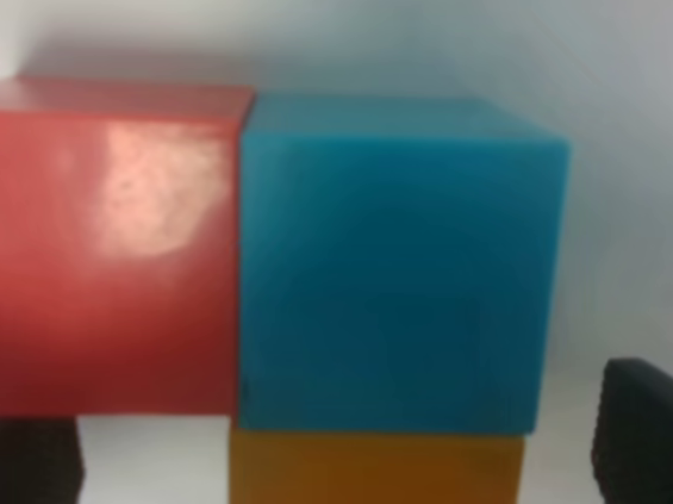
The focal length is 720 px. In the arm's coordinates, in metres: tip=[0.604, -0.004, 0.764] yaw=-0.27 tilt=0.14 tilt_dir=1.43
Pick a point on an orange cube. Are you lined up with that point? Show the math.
Orange cube: pixel (374, 470)
Where the gripper would land: (327, 406)
Gap right in the image: about 0.007 m
Gap up in the image: about -0.001 m
Image right, in the arm's axes = (cos(yaw), sin(yaw)) = (cos(-0.27), sin(-0.27)) = (0.964, -0.267)
Image up, in the arm's axes = (-sin(yaw), cos(yaw)) = (0.267, 0.964)
Move = gap right * image right + gap up * image up = 0.007 * (0.964, -0.267) + (-0.001) * (0.267, 0.964) = (0.006, -0.003) m
Target = tip + move = (0.604, -0.004) + (0.006, -0.003) = (0.610, -0.007) m
Length of the move = sqrt(0.006^2 + (-0.003)^2) = 0.007 m
Lined up (within 0.02 m)? 0.007 < 0.02, so yes
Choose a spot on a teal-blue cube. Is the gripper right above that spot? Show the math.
Teal-blue cube: pixel (392, 267)
Where the gripper would land: (327, 406)
Gap right in the image: about 0.008 m
Gap up in the image: about 0.030 m
Image right, in the arm's axes = (cos(yaw), sin(yaw)) = (cos(-0.27), sin(-0.27)) = (0.964, -0.267)
Image up, in the arm's axes = (-sin(yaw), cos(yaw)) = (0.267, 0.964)
Move = gap right * image right + gap up * image up = 0.008 * (0.964, -0.267) + 0.030 * (0.267, 0.964) = (0.016, 0.027) m
Target = tip + move = (0.604, -0.004) + (0.016, 0.027) = (0.620, 0.023) m
Length of the move = sqrt(0.016^2 + 0.027^2) = 0.031 m
Lined up (within 0.02 m)? 0.031 >= 0.02, so no
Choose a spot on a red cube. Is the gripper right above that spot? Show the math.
Red cube: pixel (82, 247)
Where the gripper would land: (327, 406)
Gap right in the image: about -0.033 m
Gap up in the image: about 0.033 m
Image right, in the arm's axes = (cos(yaw), sin(yaw)) = (cos(-0.27), sin(-0.27)) = (0.964, -0.267)
Image up, in the arm's axes = (-sin(yaw), cos(yaw)) = (0.267, 0.964)
Move = gap right * image right + gap up * image up = -0.033 * (0.964, -0.267) + 0.033 * (0.267, 0.964) = (-0.023, 0.041) m
Target = tip + move = (0.604, -0.004) + (-0.023, 0.041) = (0.581, 0.037) m
Length of the move = sqrt((-0.023)^2 + 0.041^2) = 0.047 m
Lined up (within 0.02 m)? 0.047 >= 0.02, so no
